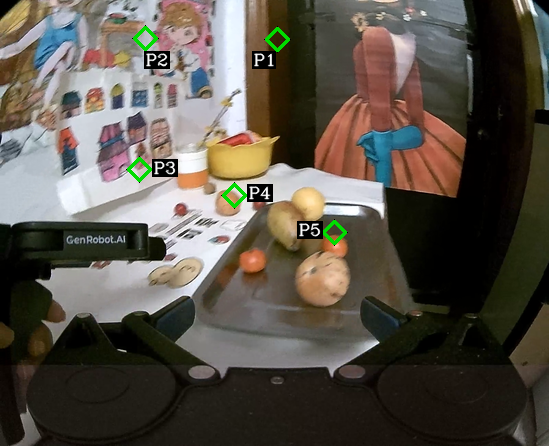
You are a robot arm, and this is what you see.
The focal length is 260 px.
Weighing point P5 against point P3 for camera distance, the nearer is point P5.
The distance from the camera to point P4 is 44.0 cm.
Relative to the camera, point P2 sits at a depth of 38.2 cm.
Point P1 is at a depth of 67.6 cm.
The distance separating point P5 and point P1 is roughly 72.7 cm.
